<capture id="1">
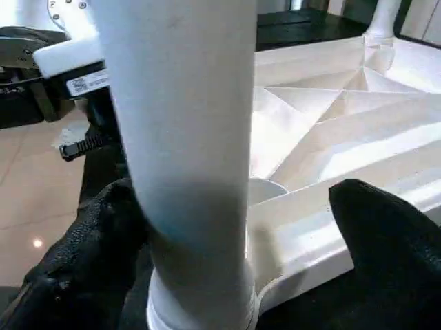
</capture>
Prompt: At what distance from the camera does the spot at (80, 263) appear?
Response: 6.0 centimetres.

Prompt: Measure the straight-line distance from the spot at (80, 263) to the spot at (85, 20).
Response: 21.8 centimetres.

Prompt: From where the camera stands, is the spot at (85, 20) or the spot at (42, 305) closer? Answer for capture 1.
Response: The spot at (42, 305).

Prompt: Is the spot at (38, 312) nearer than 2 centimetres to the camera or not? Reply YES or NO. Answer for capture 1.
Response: NO.

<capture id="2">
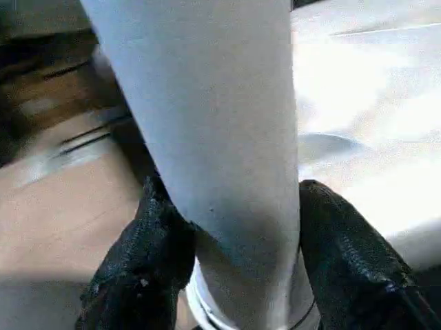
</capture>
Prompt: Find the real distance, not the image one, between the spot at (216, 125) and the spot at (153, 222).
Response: 3.4 centimetres.

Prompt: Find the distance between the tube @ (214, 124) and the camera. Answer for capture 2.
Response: 6.3 centimetres.

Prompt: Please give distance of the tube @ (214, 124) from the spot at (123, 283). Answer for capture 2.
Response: 4.4 centimetres.

